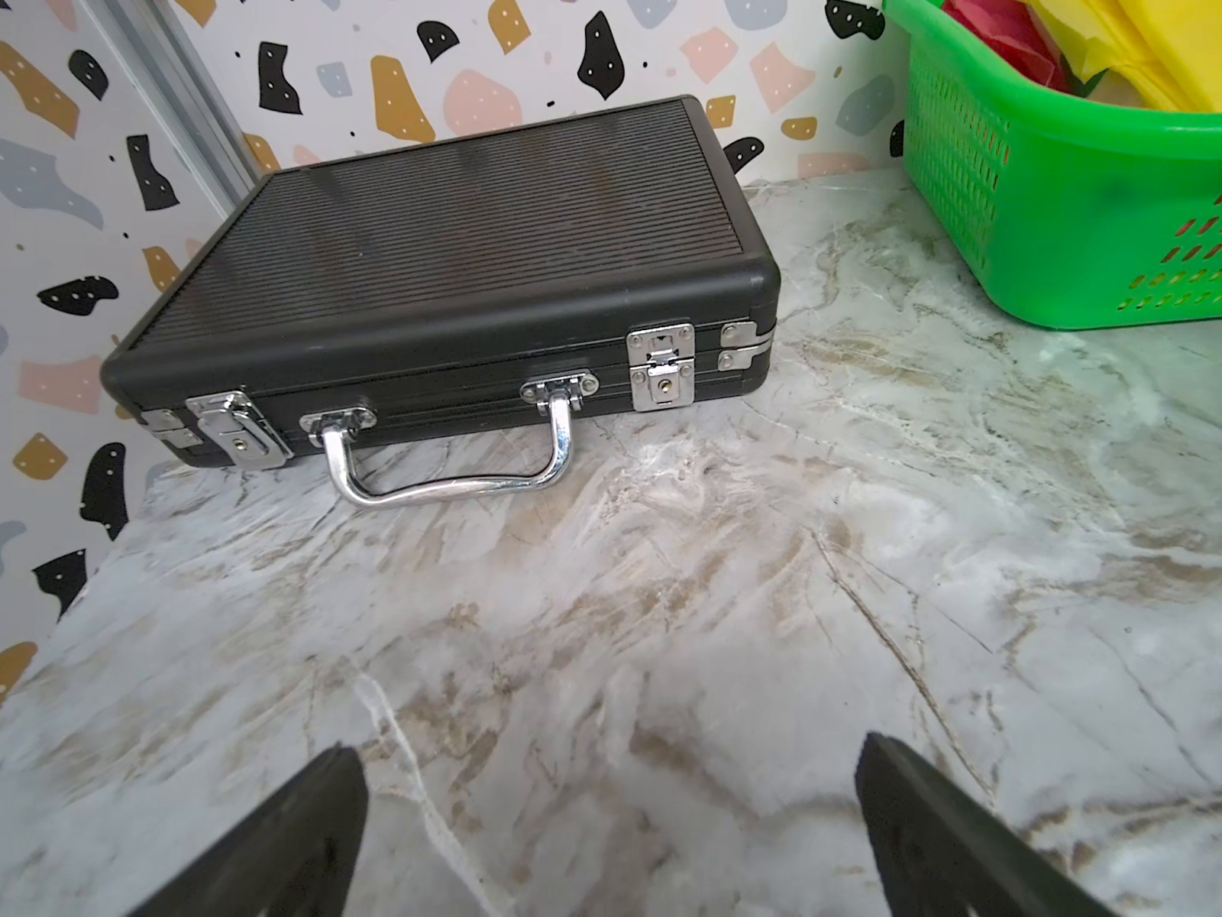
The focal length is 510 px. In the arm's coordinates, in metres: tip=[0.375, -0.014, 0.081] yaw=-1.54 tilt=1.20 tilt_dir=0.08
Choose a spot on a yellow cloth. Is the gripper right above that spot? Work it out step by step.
Yellow cloth: at (1097, 36)
Where the gripper would land: (645, 836)
Gap right in the image ≈ 0.208 m
Gap up in the image ≈ 0.244 m
Image right, in the arm's axes = (cos(yaw), sin(yaw)) = (cos(-1.54), sin(-1.54)) = (0.031, -1.000)
Image up, in the arm's axes = (-sin(yaw), cos(yaw)) = (1.000, 0.031)
Move = gap right × image right + gap up × image up = 0.208 × (0.031, -1.000) + 0.244 × (1.000, 0.031) = (0.250, -0.200) m
New position = tip + move = (0.375, -0.014) + (0.250, -0.200) = (0.625, -0.214) m
Distance to move = √(0.250² + (-0.200)²) = 0.320 m
Lined up (within 0.02 m)? 0.320 ≥ 0.02, so no
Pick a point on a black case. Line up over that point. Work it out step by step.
Black case: at (415, 278)
Where the gripper would land: (645, 836)
Gap right in the image ≈ -0.090 m
Gap up in the image ≈ 0.192 m
Image right, in the arm's axes = (cos(yaw), sin(yaw)) = (cos(-1.54), sin(-1.54)) = (0.031, -1.000)
Image up, in the arm's axes = (-sin(yaw), cos(yaw)) = (1.000, 0.031)
Move = gap right × image right + gap up × image up = -0.090 × (0.031, -1.000) + 0.192 × (1.000, 0.031) = (0.189, 0.096) m
New position = tip + move = (0.375, -0.014) + (0.189, 0.096) = (0.564, 0.082) m
Distance to move = √(0.189² + 0.096²) = 0.212 m
Lined up before the move (within 0.02 m)? 0.212 ≥ 0.02, so no
